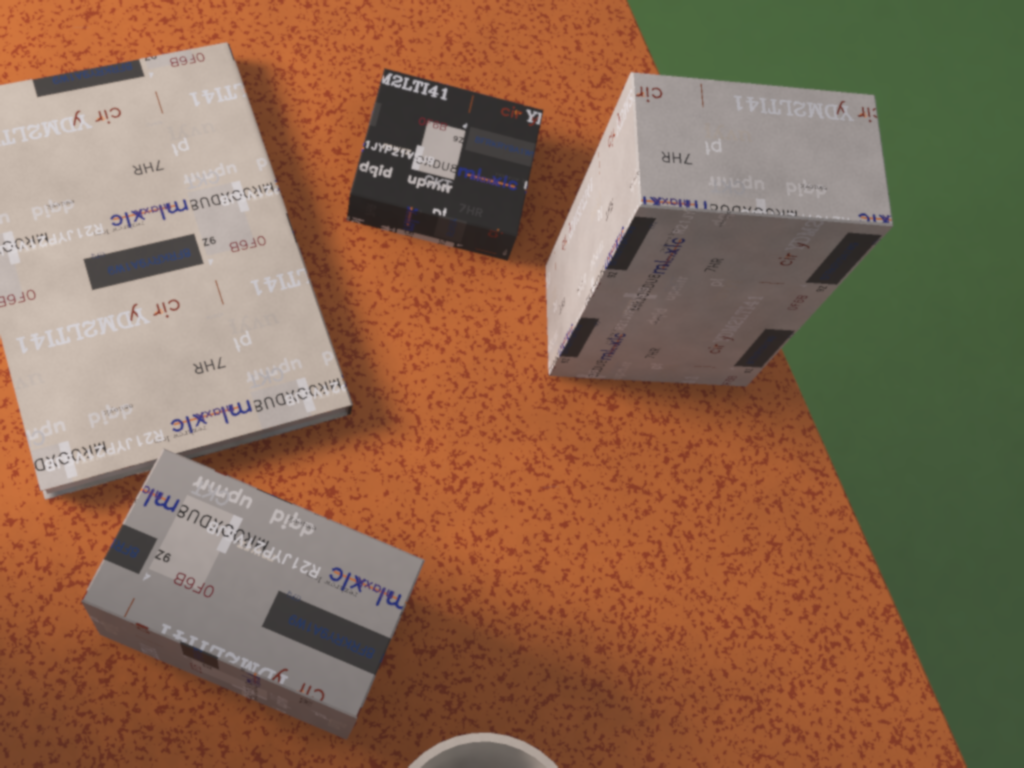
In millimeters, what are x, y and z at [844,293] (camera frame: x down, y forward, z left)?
(-114, 1652, -419)

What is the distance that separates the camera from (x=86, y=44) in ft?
2.224

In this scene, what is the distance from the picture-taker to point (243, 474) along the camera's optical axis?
0.608 metres

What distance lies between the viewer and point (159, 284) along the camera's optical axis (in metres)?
0.621

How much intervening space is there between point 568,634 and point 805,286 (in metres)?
0.192

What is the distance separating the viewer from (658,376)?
656 millimetres

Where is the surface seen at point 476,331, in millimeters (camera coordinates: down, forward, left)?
(-26, 656, 18)

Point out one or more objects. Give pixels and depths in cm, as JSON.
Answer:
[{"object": "box", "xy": [252, 593], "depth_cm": 52.1}]

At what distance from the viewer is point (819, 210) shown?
511mm

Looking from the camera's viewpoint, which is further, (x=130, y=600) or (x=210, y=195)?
(x=210, y=195)

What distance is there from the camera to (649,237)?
52.1cm

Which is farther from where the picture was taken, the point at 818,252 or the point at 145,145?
the point at 145,145

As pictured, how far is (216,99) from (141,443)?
18.6 cm

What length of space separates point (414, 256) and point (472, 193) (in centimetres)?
4.4

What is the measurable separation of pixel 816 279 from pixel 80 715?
363mm

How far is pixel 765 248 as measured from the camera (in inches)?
20.90

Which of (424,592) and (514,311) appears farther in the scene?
(514,311)

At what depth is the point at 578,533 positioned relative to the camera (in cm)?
62.6
